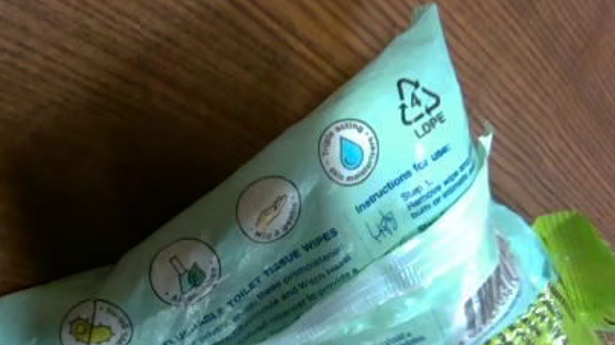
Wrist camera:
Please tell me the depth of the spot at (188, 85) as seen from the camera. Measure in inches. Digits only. 4.2
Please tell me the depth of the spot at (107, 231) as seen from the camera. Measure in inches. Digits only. 4.1
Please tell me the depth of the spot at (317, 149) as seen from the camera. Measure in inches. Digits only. 3.6
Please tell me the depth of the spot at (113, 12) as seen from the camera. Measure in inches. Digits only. 3.7
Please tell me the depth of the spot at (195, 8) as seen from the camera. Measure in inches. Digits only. 4.0
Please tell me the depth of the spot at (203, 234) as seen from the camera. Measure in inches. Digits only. 3.5
